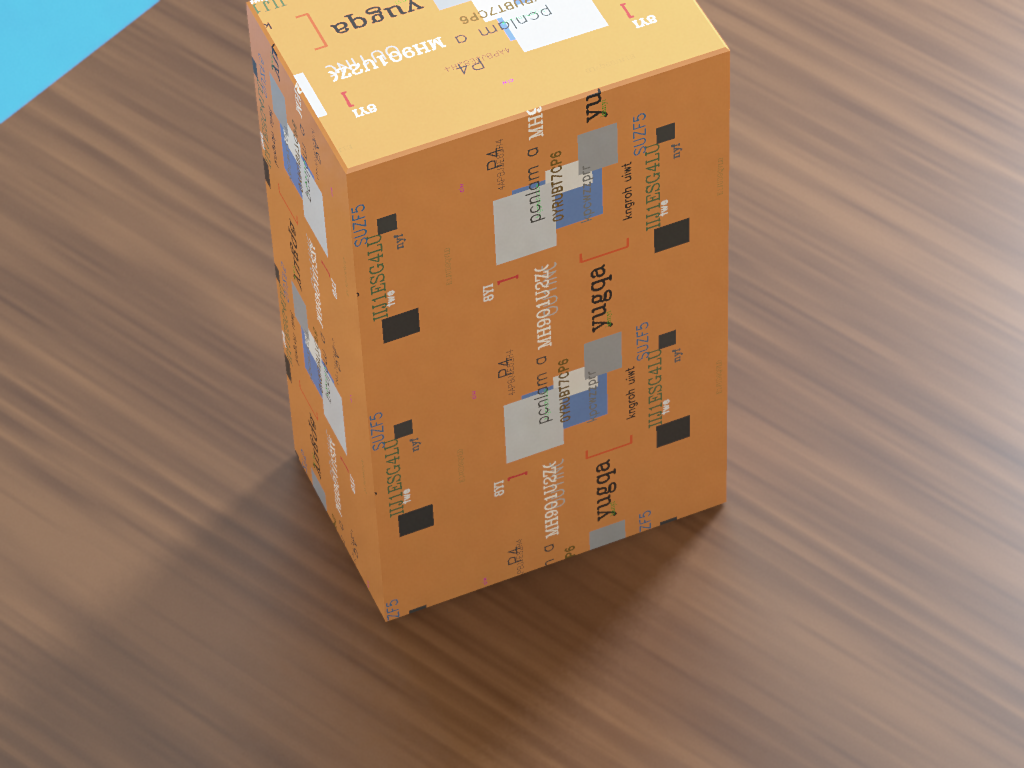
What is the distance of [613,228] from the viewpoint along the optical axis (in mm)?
946

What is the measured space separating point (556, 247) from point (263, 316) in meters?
0.164

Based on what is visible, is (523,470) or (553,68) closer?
(553,68)

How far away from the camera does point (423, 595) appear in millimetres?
1011

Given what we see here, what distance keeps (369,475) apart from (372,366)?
0.132 ft

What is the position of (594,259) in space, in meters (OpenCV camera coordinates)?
(0.019, -0.029, 0.951)

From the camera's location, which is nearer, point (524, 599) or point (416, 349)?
point (416, 349)

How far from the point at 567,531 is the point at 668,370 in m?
0.054

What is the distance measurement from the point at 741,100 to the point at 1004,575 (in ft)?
0.609

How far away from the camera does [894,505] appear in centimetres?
103.4

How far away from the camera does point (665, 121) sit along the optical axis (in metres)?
0.928

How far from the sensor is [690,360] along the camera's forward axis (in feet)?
3.251

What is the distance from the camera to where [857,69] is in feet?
3.756

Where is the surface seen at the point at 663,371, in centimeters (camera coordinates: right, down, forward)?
(3.7, -0.3, 98.9)

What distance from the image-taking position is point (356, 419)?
0.969m

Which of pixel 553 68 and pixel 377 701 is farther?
pixel 377 701

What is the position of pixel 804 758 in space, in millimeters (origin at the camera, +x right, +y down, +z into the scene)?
(71, 91, 980)

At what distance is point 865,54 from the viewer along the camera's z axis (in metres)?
1.149

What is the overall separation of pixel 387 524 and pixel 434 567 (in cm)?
2.5

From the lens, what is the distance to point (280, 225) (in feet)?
3.215

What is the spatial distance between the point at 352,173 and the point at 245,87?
256mm
